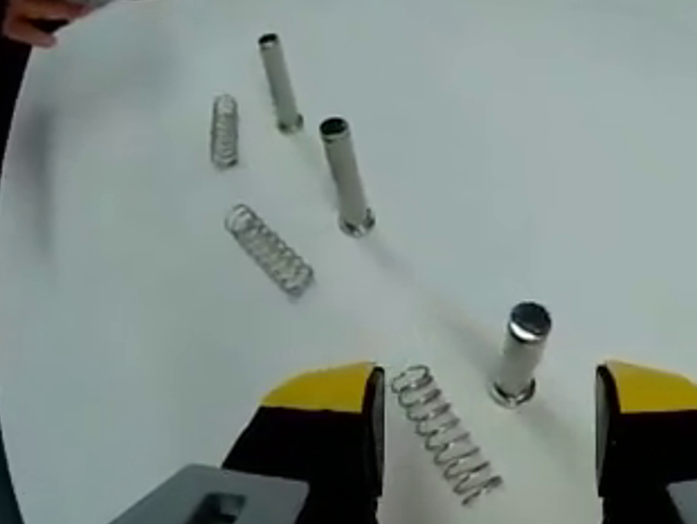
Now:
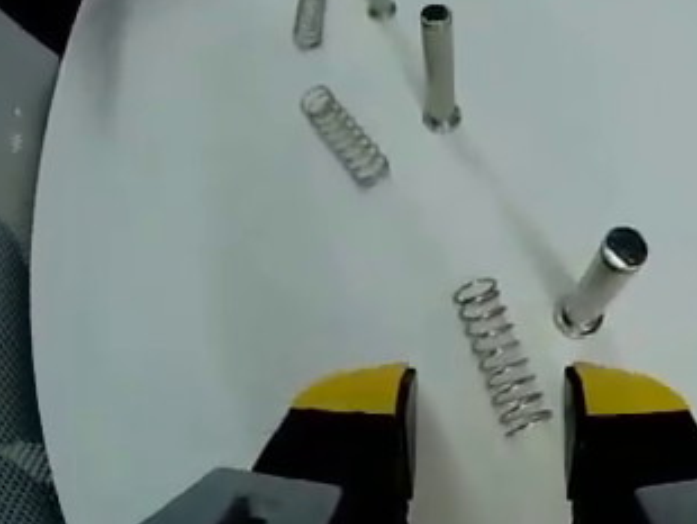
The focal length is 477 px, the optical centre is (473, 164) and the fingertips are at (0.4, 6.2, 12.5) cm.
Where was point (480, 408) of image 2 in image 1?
[434, 480]
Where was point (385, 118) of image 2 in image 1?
[304, 228]
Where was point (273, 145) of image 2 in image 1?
[202, 266]
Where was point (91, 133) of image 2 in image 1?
[33, 263]
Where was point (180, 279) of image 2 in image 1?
[137, 399]
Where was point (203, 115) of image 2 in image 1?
[136, 241]
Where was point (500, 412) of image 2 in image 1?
[452, 484]
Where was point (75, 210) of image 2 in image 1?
[29, 339]
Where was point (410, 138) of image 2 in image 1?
[329, 246]
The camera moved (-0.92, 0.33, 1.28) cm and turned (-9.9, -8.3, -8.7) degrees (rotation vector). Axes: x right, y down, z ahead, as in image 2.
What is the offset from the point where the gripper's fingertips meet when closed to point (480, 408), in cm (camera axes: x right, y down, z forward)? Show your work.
In image 1: (434, 480)
Lens distortion: too large to triangulate
Depth ≈ 13.6 cm
Right of the camera ≈ 0.2 cm
Down from the camera ≈ 7.7 cm
Offset = (right, down, depth) - fingertips = (0.2, 7.7, 13.6) - (0.4, 6.2, 12.5) = (-0.2, 1.5, 1.1) cm
Between the fingers? maybe
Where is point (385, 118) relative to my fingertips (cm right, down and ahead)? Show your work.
In image 1: (304, 228)
Lens distortion: small
Without the rotation = (304, 228) rotated by (9.9, 8.3, 8.7) degrees = (378, 124)
Parallax in x = 378 - 385 = -7 px, too small to triangulate
Depth ≈ 20.7 cm
Right of the camera = (x - centre x) × depth / focal length = (385 - 473) × 20.7 / 477 = -3.8 cm
Down from the camera = (y - centre y) × depth / focal length = (118 - 164) × 20.7 / 477 = -2.0 cm
Offset = (right, down, depth) - fingertips = (-3.8, -2.0, 20.7) - (0.4, 6.2, 12.5) = (-4.2, -8.2, 8.2) cm
Between the fingers? no
